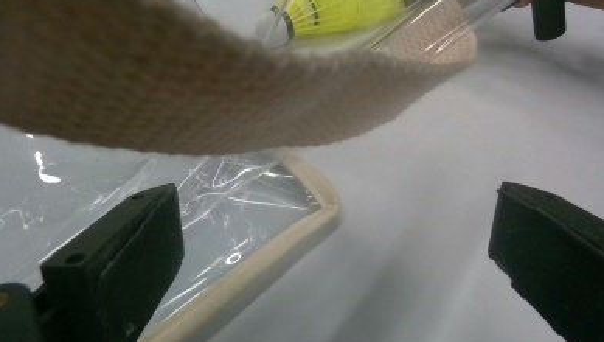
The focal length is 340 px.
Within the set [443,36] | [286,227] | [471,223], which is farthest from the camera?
[471,223]

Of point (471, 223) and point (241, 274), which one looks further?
point (471, 223)

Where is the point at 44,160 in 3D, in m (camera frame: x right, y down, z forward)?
(-0.125, -0.005, 0.161)

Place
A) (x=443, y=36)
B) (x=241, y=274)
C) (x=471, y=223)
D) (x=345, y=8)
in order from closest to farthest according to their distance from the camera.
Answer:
(x=443, y=36) < (x=241, y=274) < (x=471, y=223) < (x=345, y=8)

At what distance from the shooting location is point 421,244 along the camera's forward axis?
161mm

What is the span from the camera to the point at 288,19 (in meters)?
0.254

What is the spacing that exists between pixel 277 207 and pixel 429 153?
4.15 inches

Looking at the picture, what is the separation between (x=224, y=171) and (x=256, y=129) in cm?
12.6

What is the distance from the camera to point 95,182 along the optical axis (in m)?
0.158

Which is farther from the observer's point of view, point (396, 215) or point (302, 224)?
point (396, 215)

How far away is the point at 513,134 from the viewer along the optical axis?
232 mm

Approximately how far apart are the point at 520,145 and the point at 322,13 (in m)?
0.172

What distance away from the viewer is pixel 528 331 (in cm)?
14.0

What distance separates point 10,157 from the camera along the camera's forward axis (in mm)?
160

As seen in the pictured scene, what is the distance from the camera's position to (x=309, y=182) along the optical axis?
0.166 meters

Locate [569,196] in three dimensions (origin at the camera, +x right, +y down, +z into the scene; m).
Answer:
(0.159, 0.015, 0.199)

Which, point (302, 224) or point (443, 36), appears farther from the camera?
point (302, 224)

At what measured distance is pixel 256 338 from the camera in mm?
123

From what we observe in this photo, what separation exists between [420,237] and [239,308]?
92 millimetres

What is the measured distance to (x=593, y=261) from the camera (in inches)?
2.45

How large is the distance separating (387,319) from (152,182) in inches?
4.82

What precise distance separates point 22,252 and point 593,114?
375mm

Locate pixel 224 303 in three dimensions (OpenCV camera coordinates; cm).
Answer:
(-2.8, 4.8, 12.1)
